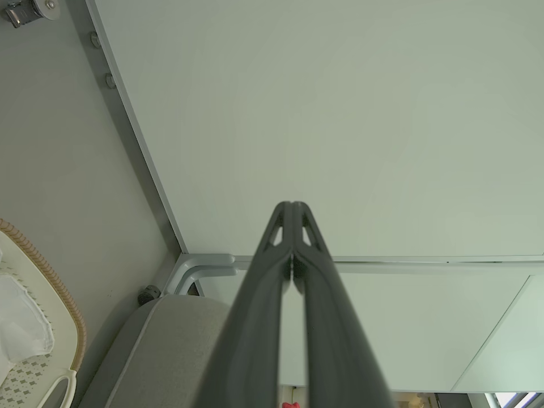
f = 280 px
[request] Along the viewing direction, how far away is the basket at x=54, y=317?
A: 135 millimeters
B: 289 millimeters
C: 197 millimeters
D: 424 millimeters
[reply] D: 424 millimeters
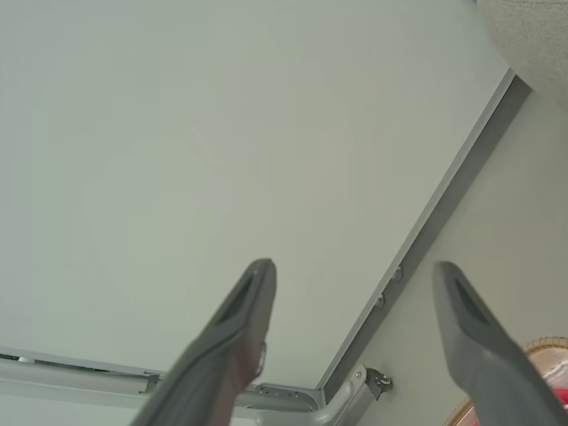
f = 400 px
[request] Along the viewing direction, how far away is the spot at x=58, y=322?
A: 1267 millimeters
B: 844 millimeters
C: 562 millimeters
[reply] B: 844 millimeters
